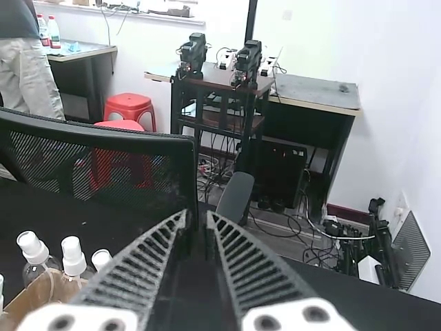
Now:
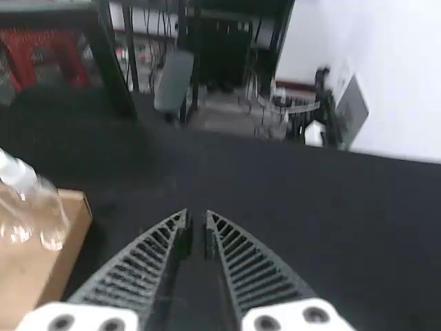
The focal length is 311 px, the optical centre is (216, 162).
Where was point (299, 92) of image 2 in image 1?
[351, 219]
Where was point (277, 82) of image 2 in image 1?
[329, 206]
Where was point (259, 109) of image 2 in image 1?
[309, 231]
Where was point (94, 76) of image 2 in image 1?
[174, 189]
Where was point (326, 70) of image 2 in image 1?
[381, 200]
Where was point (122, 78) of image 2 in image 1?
[196, 192]
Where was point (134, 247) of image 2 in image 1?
on the gripper
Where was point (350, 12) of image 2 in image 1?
[404, 150]
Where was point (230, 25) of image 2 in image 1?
[286, 151]
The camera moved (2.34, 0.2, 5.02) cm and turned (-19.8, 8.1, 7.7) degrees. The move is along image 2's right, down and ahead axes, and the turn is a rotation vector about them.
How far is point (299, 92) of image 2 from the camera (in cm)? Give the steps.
Same point in image 1: (351, 219)
Lens distortion: small
Corrected for the turn = (351, 219) rotated by (19.8, -8.1, -7.7) degrees = (301, 95)
Parallax in y = 95 − 92 = 3 px, too small to triangulate
Depth ≈ 165.7 cm
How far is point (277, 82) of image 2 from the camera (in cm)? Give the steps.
Same point in image 1: (329, 206)
Lens distortion: small
Corrected for the turn = (329, 206) rotated by (19.8, -8.1, -7.7) degrees = (280, 85)
Parallax in x = 280 − 277 = 3 px, too small to triangulate
Depth ≈ 165.3 cm
